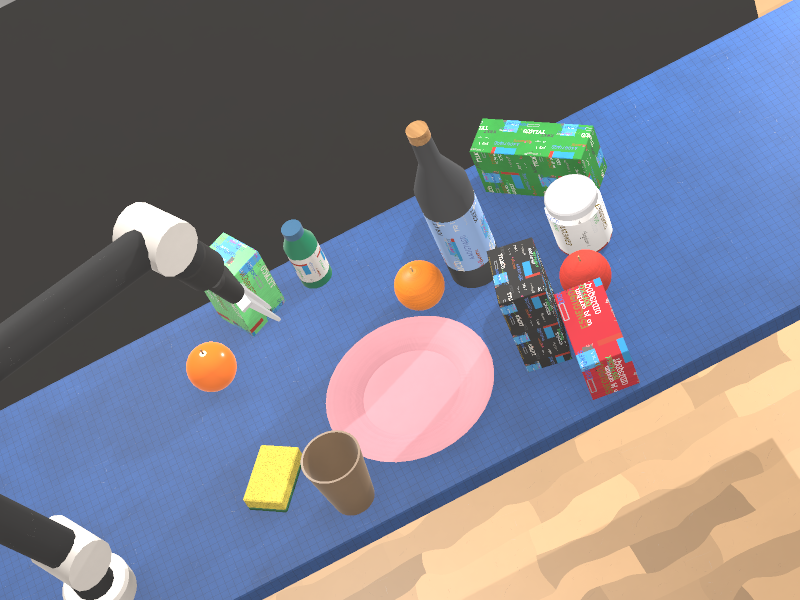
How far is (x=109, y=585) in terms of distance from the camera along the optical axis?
274.5 cm

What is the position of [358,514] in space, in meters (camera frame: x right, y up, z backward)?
(-0.055, -0.285, -2.745)

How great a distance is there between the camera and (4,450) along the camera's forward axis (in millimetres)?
2995

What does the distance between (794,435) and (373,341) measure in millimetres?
916

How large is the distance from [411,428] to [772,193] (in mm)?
597

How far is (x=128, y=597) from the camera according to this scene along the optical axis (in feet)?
9.035

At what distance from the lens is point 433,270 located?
288.5 centimetres

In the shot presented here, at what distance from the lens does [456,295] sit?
2918 millimetres

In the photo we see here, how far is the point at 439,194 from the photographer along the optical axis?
2767 mm

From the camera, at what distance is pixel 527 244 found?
2.727m

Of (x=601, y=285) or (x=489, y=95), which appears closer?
(x=601, y=285)

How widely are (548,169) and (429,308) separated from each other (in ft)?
0.850

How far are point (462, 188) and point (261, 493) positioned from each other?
1.609 feet

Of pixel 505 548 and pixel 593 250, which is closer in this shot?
pixel 593 250

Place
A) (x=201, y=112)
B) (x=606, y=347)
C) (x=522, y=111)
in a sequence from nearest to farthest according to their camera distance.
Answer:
1. (x=606, y=347)
2. (x=201, y=112)
3. (x=522, y=111)

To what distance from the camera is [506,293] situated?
268.8 cm

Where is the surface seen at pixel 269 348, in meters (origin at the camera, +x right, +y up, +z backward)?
(-0.187, -0.069, -2.962)
